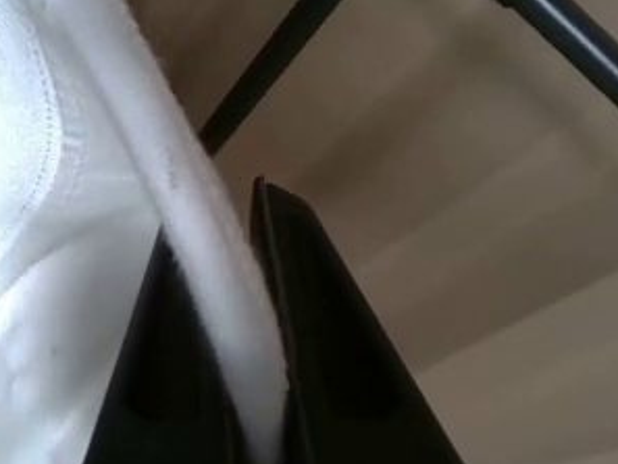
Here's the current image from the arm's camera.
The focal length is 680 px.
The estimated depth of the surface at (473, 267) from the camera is 75.8 centimetres.
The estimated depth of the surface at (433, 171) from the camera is 71.4 centimetres.
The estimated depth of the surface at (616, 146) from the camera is 61.0 centimetres.
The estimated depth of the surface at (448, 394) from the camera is 88.3 centimetres.
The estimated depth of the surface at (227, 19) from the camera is 72.2 centimetres.
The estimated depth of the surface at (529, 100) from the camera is 62.4 centimetres.
